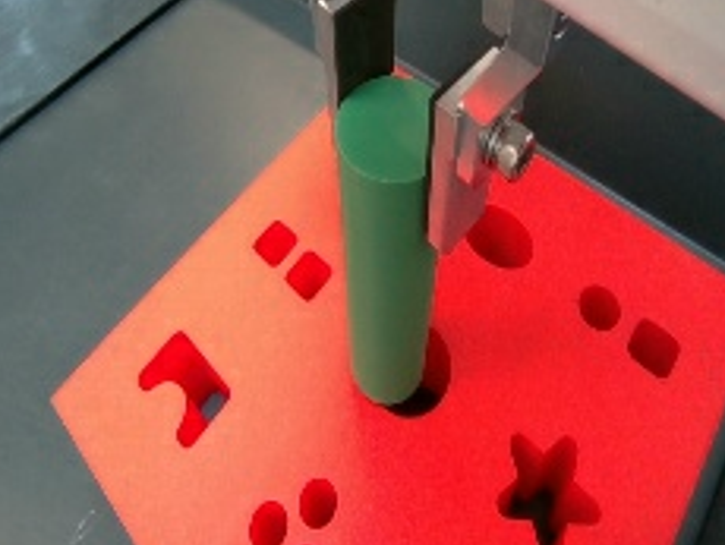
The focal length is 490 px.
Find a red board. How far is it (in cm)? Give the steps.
Position in the image: (581, 373)
Endpoints: (127, 317), (678, 527)
Apparent span = √((678 - 127)² + (527 - 317)²) = 590 px
True span ≈ 24.7 cm
Depth = focal length · true span / apparent span = 490 · 24.7 / 590 = 20.5 cm
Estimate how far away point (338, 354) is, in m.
0.22
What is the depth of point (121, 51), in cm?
42.8
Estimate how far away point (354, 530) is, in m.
0.19
